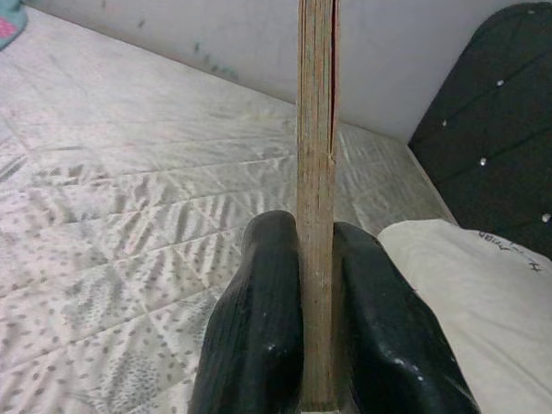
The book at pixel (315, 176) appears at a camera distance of 85 mm.
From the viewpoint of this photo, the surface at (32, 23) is 1014 mm away.
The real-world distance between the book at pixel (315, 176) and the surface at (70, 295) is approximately 465 mm.
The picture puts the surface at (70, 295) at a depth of 455 mm.
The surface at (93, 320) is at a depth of 441 mm.
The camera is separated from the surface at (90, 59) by 975 mm.
